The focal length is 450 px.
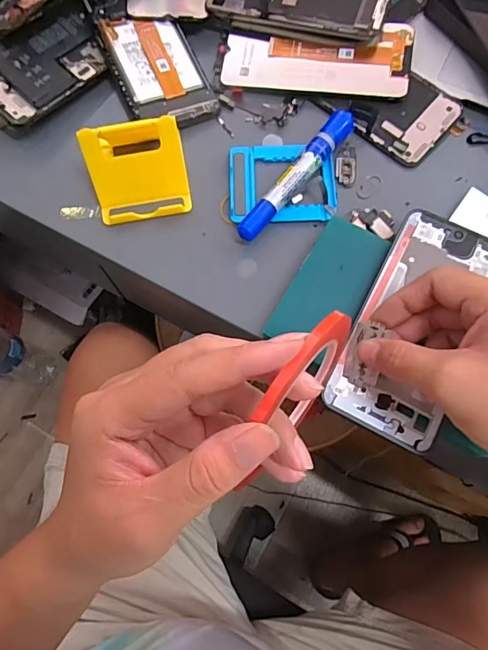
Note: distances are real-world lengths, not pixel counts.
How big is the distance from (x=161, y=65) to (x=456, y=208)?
26.7 cm

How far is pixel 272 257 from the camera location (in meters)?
0.35

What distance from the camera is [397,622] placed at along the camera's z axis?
1.633 feet

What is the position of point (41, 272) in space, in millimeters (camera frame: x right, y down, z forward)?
(-451, -117, 1006)

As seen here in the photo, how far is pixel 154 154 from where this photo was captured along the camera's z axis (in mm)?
336

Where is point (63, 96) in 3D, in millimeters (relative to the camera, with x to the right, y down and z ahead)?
(-150, -190, 374)

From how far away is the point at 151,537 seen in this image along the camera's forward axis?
0.614 feet

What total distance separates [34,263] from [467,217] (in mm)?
916

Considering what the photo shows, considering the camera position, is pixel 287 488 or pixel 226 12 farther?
pixel 287 488

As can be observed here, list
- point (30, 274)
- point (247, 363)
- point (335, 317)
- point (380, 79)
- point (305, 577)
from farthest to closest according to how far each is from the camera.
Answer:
1. point (30, 274)
2. point (305, 577)
3. point (380, 79)
4. point (335, 317)
5. point (247, 363)

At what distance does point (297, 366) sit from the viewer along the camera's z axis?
198 millimetres

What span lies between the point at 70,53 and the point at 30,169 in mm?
105

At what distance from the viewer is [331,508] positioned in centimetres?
96.2

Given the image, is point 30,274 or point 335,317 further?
point 30,274

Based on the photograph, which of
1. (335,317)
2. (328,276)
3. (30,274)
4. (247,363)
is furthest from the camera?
(30,274)

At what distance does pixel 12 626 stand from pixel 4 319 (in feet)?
2.85

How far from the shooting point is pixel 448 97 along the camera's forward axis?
0.37m

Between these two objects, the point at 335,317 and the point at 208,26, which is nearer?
the point at 335,317

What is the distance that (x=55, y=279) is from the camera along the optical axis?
100.2 cm

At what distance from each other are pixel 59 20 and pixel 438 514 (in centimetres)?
106.6

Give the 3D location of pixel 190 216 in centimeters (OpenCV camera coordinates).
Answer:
(-4.2, -8.6, 35.8)

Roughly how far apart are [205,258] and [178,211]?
4.4 cm

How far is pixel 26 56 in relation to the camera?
0.37 metres
